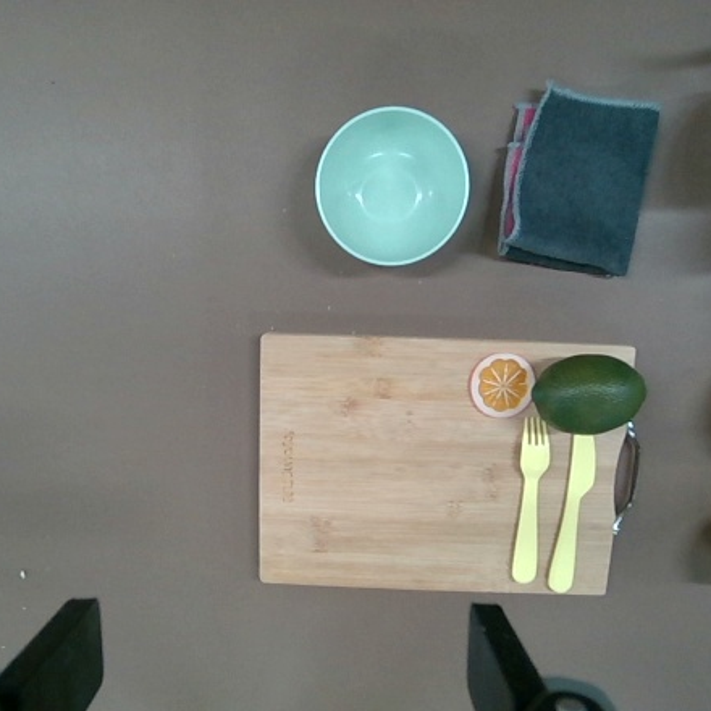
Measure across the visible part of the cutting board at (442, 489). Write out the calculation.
True size: about 23.5 cm
Edge pixels: (440, 588), (447, 340)
Apparent size = sqrt((447 - 440)^2 + (588 - 340)^2) = 248 px
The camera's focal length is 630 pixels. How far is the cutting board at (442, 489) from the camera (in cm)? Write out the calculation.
Depth = focal length * true size / apparent size = 630 * 23.5 / 248 = 59.7 cm
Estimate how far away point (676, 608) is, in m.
0.60
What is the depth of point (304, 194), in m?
0.54
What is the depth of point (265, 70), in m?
0.52
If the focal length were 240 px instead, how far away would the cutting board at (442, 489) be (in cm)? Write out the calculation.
Depth = focal length * true size / apparent size = 240 * 23.5 / 248 = 22.7 cm
